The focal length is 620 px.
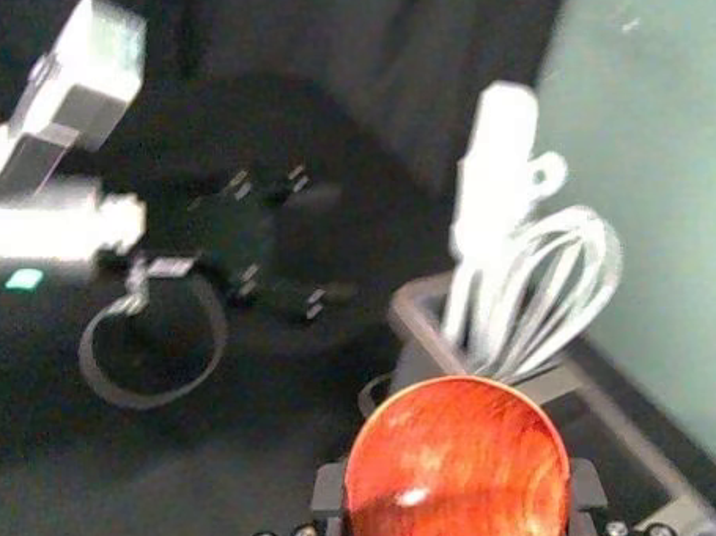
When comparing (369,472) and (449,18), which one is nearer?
(369,472)

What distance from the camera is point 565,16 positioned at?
83.6 centimetres

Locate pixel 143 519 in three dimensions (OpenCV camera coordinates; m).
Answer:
(-0.123, 0.145, 0.370)

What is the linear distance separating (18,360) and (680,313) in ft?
2.450

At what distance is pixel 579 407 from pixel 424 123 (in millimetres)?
739

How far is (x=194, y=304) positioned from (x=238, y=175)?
0.132m

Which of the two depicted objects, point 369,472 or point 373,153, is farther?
point 373,153

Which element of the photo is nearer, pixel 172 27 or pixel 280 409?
pixel 280 409

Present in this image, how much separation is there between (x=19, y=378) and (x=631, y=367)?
0.775m

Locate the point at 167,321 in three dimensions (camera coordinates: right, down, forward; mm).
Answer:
(-142, 40, 480)

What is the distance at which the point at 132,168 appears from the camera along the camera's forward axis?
634mm

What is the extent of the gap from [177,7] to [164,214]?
458mm

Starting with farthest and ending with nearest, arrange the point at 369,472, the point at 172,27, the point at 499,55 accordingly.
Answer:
the point at 499,55 → the point at 172,27 → the point at 369,472

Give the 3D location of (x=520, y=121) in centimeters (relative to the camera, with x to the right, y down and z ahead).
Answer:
(7.4, -6.7, 27.5)

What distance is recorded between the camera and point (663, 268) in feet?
2.617

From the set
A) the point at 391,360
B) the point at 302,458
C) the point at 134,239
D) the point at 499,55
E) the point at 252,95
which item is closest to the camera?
the point at 134,239

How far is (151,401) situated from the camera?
0.426 metres

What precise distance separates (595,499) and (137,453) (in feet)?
1.069

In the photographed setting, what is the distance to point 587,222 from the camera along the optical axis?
0.796ft

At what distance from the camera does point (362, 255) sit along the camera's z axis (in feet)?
1.942

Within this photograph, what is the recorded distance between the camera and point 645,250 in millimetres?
813

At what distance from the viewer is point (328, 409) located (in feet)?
1.470

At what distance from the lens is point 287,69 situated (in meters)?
0.852
